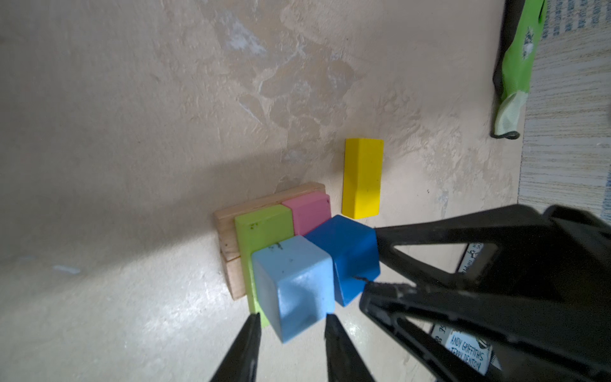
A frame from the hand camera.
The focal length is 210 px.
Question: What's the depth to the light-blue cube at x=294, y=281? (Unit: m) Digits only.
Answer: 0.092

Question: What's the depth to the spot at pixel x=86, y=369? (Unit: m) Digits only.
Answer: 0.106

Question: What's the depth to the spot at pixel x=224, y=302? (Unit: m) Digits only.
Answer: 0.140

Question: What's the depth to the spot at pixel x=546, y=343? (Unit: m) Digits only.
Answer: 0.063

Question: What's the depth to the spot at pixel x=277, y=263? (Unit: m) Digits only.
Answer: 0.100

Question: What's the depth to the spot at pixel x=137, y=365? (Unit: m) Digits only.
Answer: 0.118

